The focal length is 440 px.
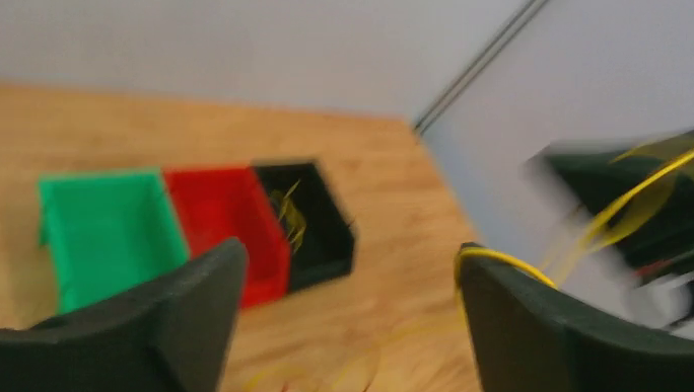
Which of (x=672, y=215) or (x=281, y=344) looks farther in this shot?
(x=281, y=344)

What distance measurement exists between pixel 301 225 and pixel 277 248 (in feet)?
0.45

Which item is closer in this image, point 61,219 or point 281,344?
point 61,219

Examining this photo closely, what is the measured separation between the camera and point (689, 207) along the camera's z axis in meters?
0.23

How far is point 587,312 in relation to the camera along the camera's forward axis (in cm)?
8.7

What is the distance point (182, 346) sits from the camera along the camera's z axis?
0.275ft

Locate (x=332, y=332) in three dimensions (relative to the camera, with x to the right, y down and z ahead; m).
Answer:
(-0.020, 0.189, 0.607)

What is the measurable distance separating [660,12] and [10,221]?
3.245 ft

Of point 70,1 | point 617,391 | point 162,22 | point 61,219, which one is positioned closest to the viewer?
point 617,391

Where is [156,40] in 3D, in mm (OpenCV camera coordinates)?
(-266, -218, 610)

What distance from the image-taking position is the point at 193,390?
0.292 feet

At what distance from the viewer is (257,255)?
1.914 ft

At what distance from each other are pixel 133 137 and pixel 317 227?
0.29 m

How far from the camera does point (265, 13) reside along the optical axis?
651 mm

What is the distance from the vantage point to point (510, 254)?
959 mm

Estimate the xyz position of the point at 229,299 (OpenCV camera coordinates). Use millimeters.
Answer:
(-30, 27, 113)

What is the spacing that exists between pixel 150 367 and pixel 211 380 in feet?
0.11

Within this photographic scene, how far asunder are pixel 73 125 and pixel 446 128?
776mm

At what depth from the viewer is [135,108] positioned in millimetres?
655

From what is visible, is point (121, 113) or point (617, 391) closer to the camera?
point (617, 391)

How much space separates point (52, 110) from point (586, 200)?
0.64 m

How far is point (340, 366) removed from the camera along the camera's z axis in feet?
1.91

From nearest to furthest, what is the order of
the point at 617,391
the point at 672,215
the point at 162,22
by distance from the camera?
the point at 617,391 < the point at 672,215 < the point at 162,22
